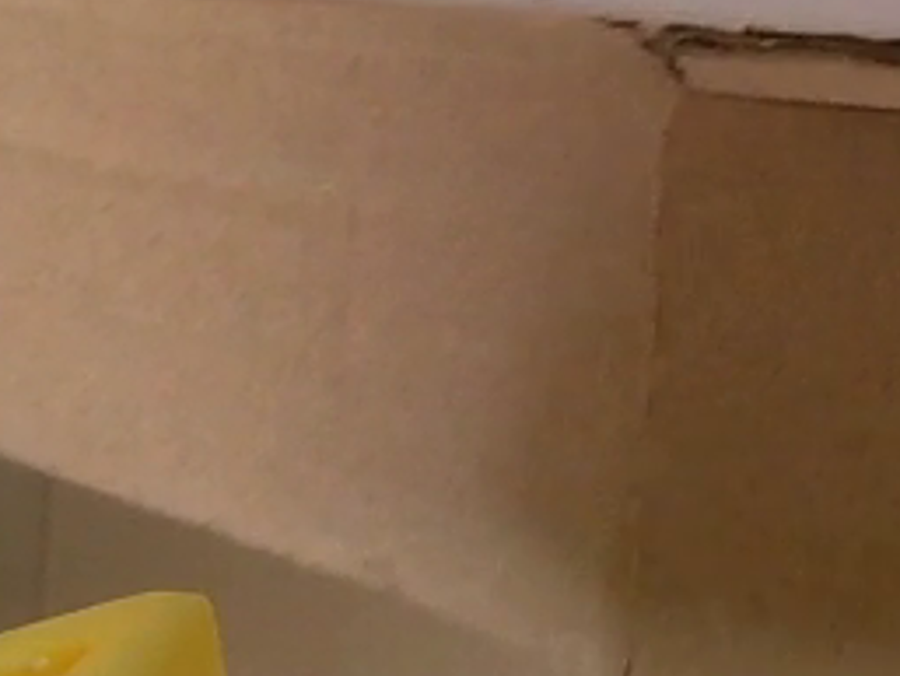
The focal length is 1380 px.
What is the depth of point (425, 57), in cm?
10.9
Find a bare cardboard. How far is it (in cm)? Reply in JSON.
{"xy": [702, 390], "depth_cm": 10.3}
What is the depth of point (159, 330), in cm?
12.4
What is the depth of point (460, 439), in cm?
11.0
